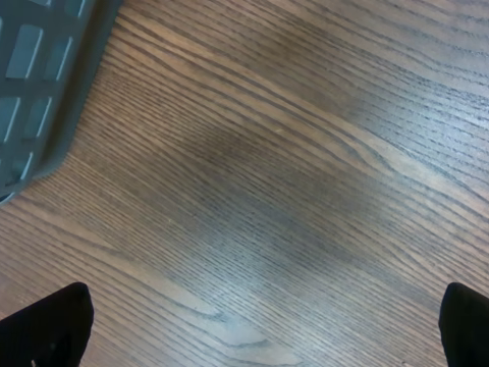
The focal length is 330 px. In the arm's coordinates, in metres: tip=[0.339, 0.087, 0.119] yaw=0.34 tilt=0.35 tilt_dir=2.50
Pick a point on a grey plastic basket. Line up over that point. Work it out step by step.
Grey plastic basket: pixel (18, 47)
Going straight down, the gripper lands at: (298, 203)
Offset right in the picture ≈ -0.133 m
Offset up in the picture ≈ 0.088 m
Picture right, in the arm's axes = (cos(yaw), sin(yaw)) = (cos(0.34), sin(0.34)) = (0.943, 0.333)
Picture up, in the arm's axes = (-sin(yaw), cos(yaw)) = (-0.333, 0.943)
Move = offset right × picture right + offset up × picture up = -0.133 × (0.943, 0.333) + 0.088 × (-0.333, 0.943) = (-0.155, 0.039) m
Target = tip + move = (0.339, 0.087) + (-0.155, 0.039) = (0.184, 0.126) m
Length of the move = √((-0.155)² + 0.039²) = 0.160 m
Lined up already (within 0.02 m)? 0.160 ≥ 0.02, so no
